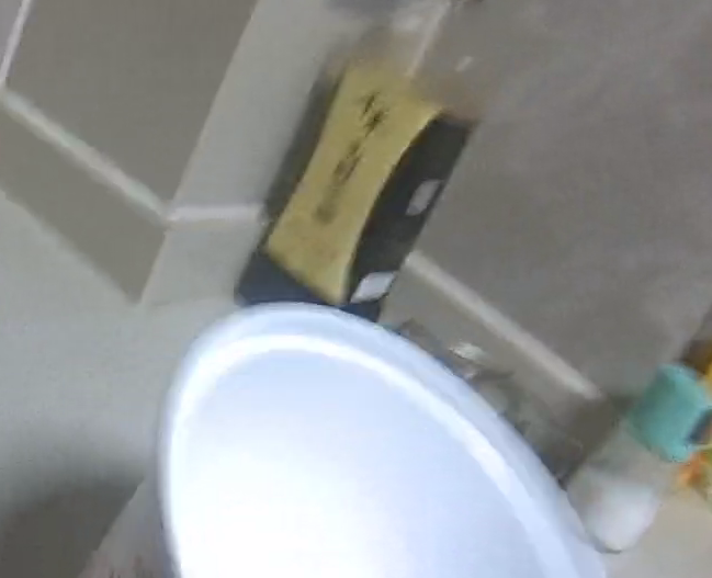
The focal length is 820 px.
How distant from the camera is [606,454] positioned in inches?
19.69

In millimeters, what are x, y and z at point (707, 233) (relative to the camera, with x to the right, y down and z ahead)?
(239, -44, 518)

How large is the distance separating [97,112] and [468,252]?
0.918 ft

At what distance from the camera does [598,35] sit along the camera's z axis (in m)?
0.538

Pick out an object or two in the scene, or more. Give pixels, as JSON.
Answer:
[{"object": "white noodle cup", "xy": [357, 502]}]

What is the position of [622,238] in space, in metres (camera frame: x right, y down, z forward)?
(0.185, -0.038, 0.546)

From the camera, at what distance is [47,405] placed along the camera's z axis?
1.180ft

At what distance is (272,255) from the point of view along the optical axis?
0.532 meters

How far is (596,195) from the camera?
0.552 m

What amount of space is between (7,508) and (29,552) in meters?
0.023

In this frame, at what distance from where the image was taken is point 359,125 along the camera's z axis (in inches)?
19.21

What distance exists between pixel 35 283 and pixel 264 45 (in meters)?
0.193

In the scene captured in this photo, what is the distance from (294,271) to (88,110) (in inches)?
6.76

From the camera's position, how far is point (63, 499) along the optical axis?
1.017 feet

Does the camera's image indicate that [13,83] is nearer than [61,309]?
No

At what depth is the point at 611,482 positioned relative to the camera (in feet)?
1.612
